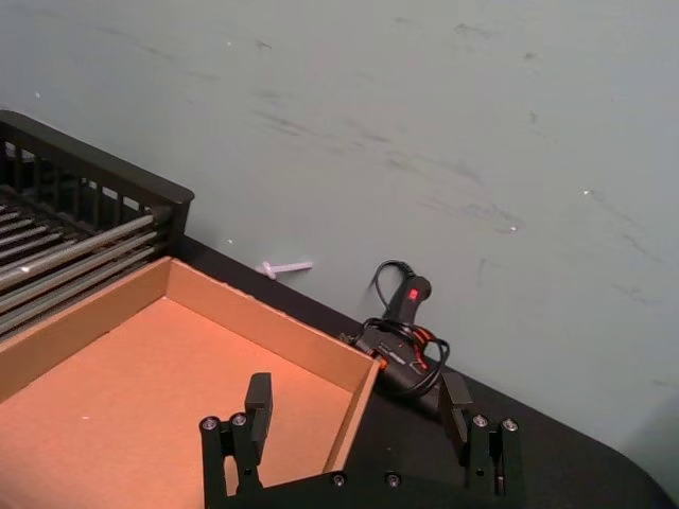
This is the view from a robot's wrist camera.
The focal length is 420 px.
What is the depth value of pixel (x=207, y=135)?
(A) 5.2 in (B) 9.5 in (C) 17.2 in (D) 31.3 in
(C)
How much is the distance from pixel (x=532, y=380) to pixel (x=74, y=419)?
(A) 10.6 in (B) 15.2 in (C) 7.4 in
(B)
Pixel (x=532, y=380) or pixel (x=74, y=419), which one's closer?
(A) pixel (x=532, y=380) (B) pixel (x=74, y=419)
(B)
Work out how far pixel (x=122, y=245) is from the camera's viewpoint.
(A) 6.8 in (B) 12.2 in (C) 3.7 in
(B)
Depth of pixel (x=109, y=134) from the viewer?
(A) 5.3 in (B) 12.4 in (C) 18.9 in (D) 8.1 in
(C)
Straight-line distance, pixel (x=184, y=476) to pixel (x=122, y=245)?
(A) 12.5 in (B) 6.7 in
(B)
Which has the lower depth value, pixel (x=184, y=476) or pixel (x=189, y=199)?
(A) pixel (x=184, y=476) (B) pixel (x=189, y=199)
(A)
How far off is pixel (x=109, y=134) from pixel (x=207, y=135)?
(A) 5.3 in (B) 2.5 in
(A)
